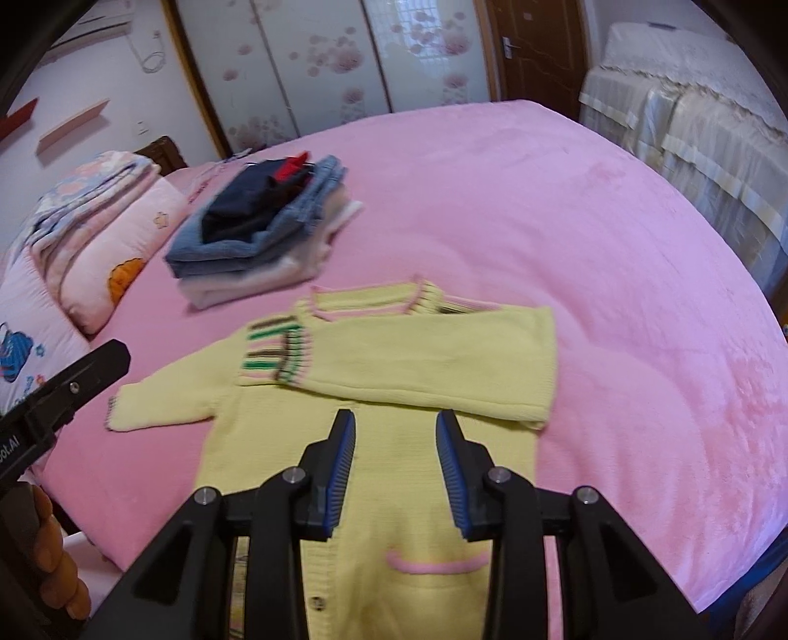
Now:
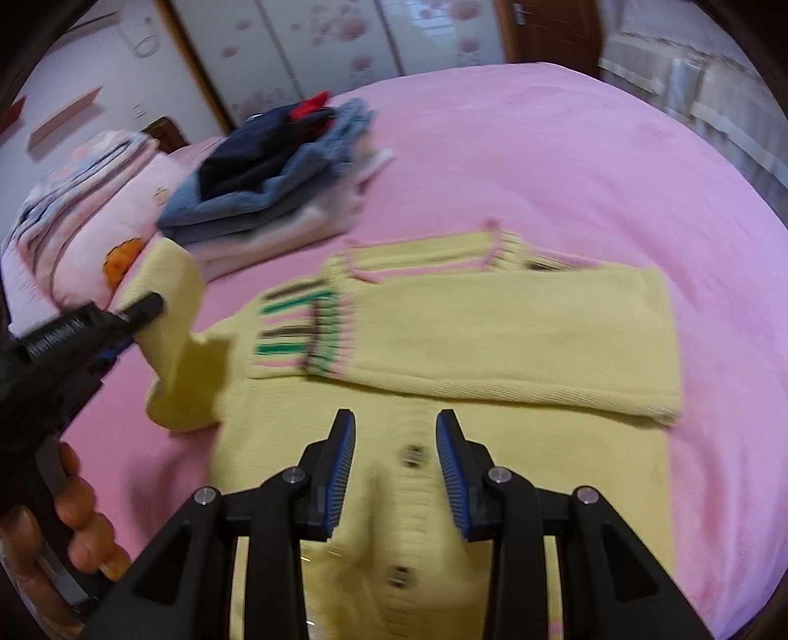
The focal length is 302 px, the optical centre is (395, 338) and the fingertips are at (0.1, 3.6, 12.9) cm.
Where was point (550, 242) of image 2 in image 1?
[464, 289]
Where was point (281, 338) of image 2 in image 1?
[261, 358]
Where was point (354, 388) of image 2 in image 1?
[308, 393]
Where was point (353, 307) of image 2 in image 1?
[312, 338]
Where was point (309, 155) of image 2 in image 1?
[287, 218]
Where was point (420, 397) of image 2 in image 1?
[349, 401]
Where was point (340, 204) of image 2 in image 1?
[310, 255]
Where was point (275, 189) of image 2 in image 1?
[261, 242]
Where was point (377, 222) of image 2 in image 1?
[338, 270]
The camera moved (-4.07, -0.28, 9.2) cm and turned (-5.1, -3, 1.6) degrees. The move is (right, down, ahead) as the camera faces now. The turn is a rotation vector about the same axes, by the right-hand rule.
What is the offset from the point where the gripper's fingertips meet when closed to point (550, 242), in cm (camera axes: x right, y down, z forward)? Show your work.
Same point in image 1: (464, 289)
Lens distortion: too large to triangulate
Estimated depth ≈ 23.1 cm
Right of the camera ≈ 13.7 cm
Down from the camera ≈ -8.4 cm
From the fingertips = (right, down, depth) − fingertips = (13.7, -8.4, 23.1) − (0.1, 3.6, 12.9) = (13.6, -12.0, 10.2) cm
Is that point where the fingertips would close? no
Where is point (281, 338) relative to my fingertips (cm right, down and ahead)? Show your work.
Same point in image 1: (261, 358)
Lens distortion: small
With the camera's turn undone = (261, 358) rotated by (5.1, 3, -1.6) degrees = (280, 334)
Parallax in y = 334 − 338 = -4 px, too small to triangulate
Estimated depth ≈ 23.4 cm
Right of the camera ≈ -9.3 cm
Down from the camera ≈ 0.0 cm
From the fingertips = (right, down, depth) − fingertips = (-9.3, 0.0, 23.4) − (0.1, 3.6, 12.9) = (-9.4, -3.6, 10.5) cm
Is that point where the fingertips would close? no
